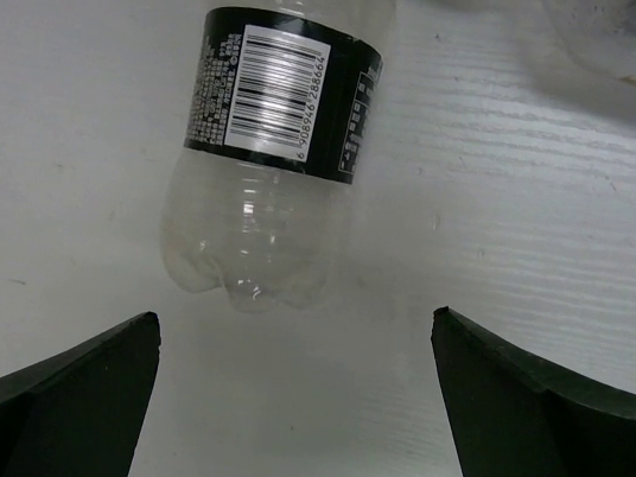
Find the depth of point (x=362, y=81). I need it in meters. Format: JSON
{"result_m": 0.141}
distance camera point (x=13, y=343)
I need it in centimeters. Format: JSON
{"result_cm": 23.6}
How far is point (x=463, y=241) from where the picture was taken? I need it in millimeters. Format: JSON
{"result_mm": 179}
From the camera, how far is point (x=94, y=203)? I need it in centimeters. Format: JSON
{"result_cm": 21.5}
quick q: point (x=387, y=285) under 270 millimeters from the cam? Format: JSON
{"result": true}
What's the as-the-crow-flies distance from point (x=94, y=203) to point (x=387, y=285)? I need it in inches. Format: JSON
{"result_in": 5.4}
